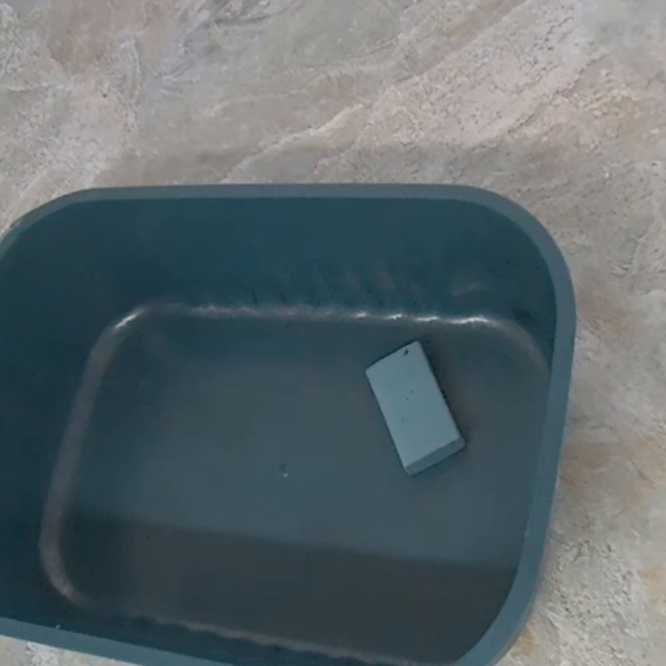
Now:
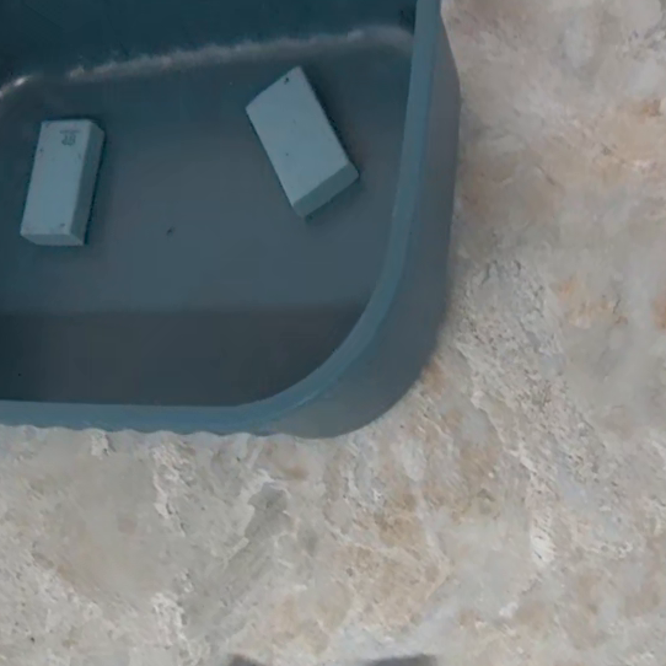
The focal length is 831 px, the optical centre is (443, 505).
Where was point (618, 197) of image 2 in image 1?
out of view
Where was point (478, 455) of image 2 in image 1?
out of view
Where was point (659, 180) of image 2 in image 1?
out of view
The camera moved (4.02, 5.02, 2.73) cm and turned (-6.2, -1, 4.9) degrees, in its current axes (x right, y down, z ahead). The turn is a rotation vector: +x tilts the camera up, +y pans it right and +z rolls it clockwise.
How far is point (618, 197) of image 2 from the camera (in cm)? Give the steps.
Match in image 1: out of view, so can't triangulate
Depth by eye ≈ 26.3 cm
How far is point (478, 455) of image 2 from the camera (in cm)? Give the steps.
Match in image 1: out of view, so can't triangulate
Depth by eye ≈ 26.6 cm
